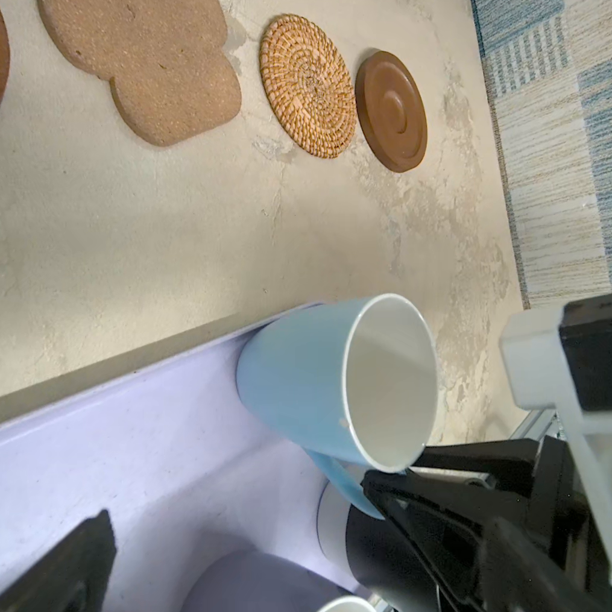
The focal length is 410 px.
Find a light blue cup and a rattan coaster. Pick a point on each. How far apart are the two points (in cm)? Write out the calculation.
Light blue cup: pixel (340, 367), depth ~ 19.2 cm
Rattan coaster: pixel (308, 86), depth ~ 33.2 cm
Gap in the image plane ~ 19.7 cm
Depth gap = 33.2 - 19.2 = 14.0 cm
Straight-line distance = sqrt(gap in the image plane**2 + depth gap**2) = sqrt(19.7**2 + 14.0**2) = 24.2 cm
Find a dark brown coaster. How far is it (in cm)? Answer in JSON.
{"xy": [392, 116], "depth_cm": 40.7}
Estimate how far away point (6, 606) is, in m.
0.066
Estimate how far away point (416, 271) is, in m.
0.425
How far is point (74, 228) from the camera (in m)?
0.211
